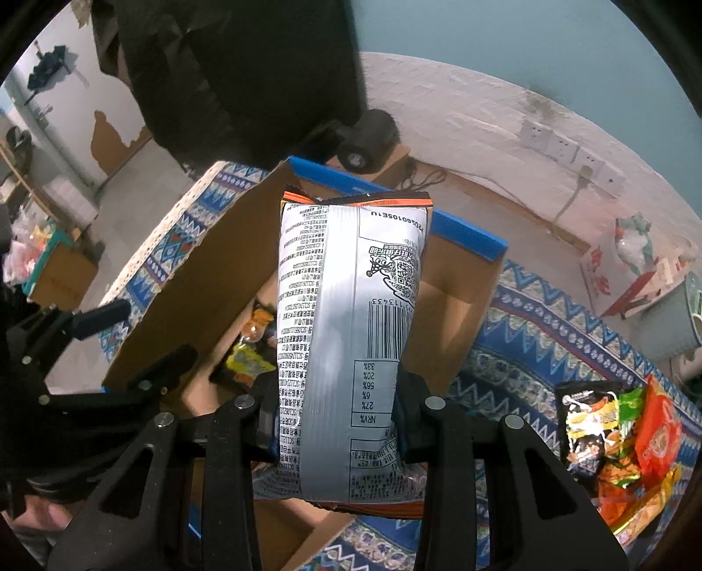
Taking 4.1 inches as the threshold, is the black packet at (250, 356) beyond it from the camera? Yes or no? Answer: Yes
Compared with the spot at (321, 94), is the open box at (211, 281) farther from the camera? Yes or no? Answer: No
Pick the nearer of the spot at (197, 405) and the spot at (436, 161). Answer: The spot at (197, 405)
